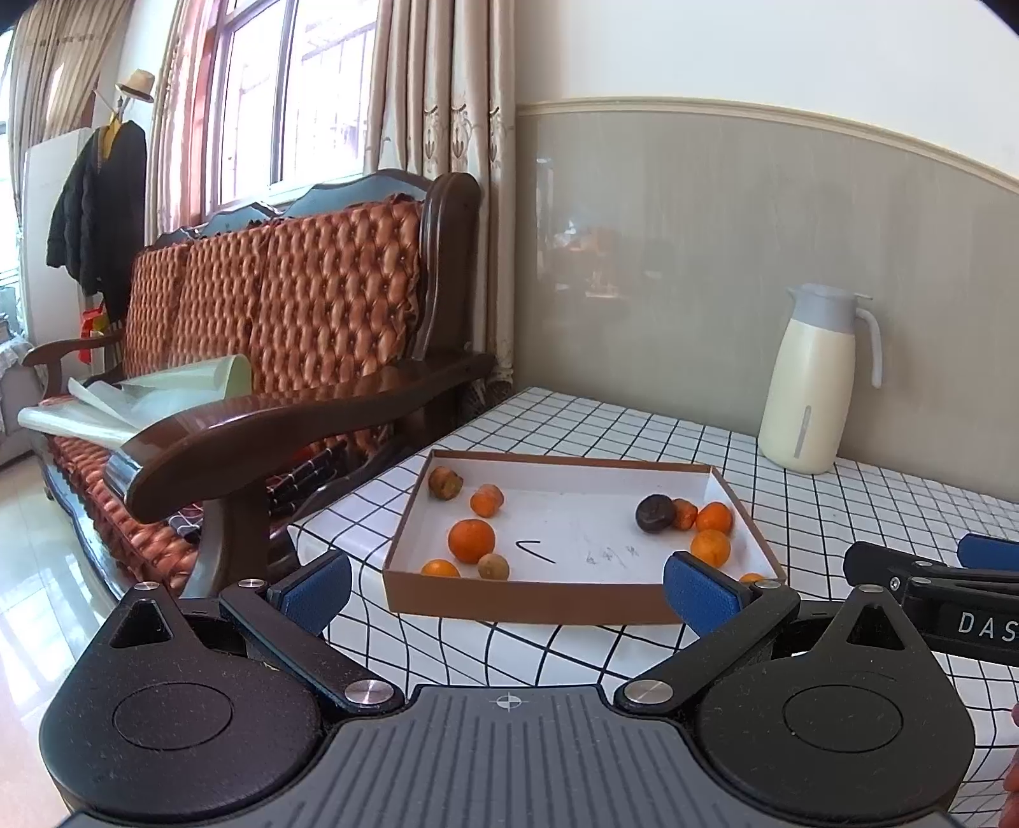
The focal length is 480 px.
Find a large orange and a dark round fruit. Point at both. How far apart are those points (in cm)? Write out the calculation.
Large orange: at (472, 539), depth ≈ 40.9 cm
Dark round fruit: at (656, 513), depth ≈ 45.7 cm
Difference in the image plane ≈ 17.9 cm
Depth difference = 45.7 - 40.9 = 4.8 cm
Distance = sqrt(difference in the image plane^2 + depth difference^2) = sqrt(17.9^2 + 4.8^2) = 18.5 cm
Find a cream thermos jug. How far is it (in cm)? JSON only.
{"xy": [812, 381], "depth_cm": 55.8}
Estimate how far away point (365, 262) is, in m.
0.80
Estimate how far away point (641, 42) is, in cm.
60.8
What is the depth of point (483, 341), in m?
0.89
